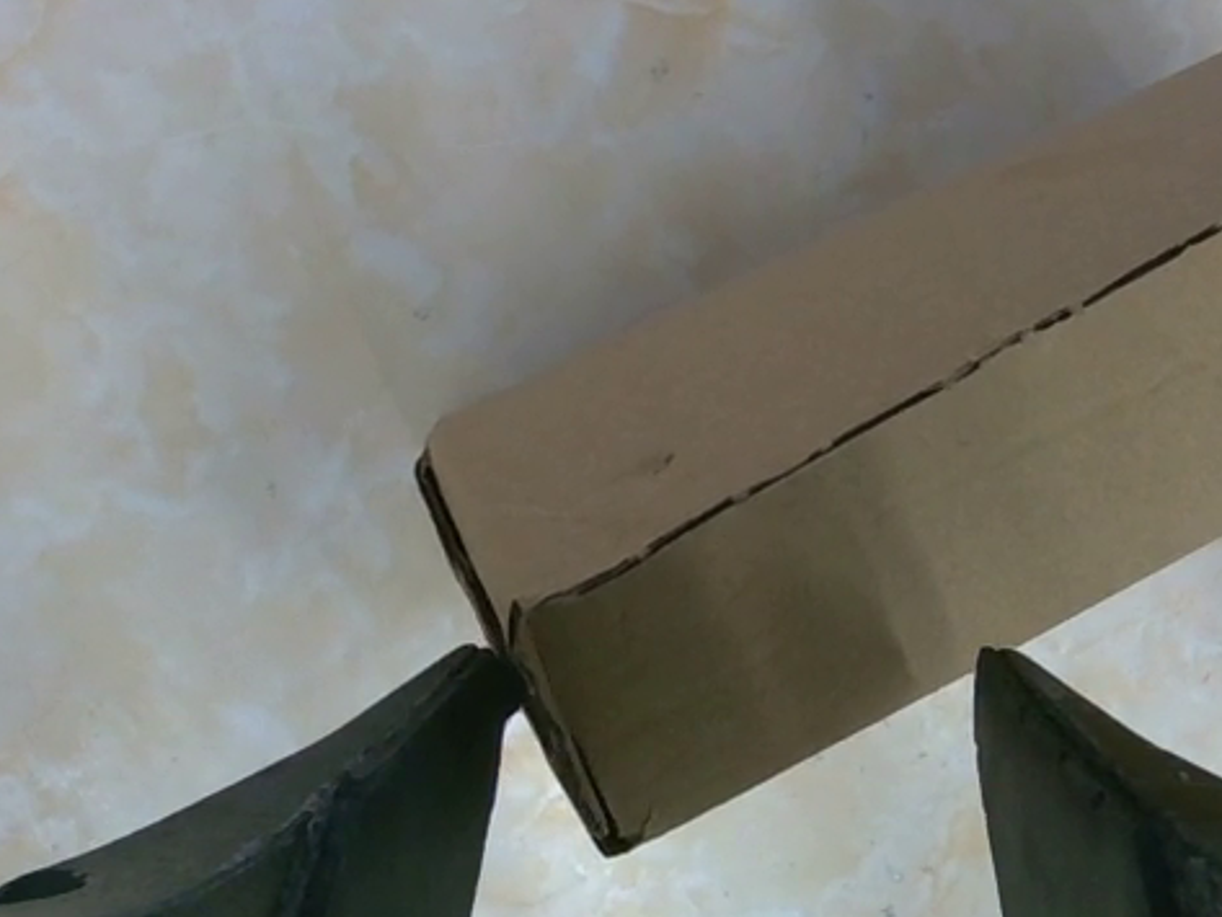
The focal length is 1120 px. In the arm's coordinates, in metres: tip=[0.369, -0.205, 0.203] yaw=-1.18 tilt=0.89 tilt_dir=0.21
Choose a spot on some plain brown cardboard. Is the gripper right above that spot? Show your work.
Plain brown cardboard: pixel (825, 484)
Going straight down, the gripper lands at: (733, 680)
Error right in the image ≈ 0.011 m
Error up in the image ≈ 0.026 m
Image right, in the arm's axes = (cos(yaw), sin(yaw)) = (cos(-1.18), sin(-1.18)) = (0.381, -0.925)
Image up, in the arm's axes = (-sin(yaw), cos(yaw)) = (0.925, 0.381)
Move = error right × image right + error up × image up = 0.011 × (0.381, -0.925) + 0.026 × (0.925, 0.381) = (0.028, 0.000) m
Target = tip + move = (0.369, -0.205) + (0.028, 0.000) = (0.397, -0.205) m
Length of the move = √(0.028² + 0.000²) = 0.028 m
Lined up (within 0.02 m)? 0.028 ≥ 0.02, so no
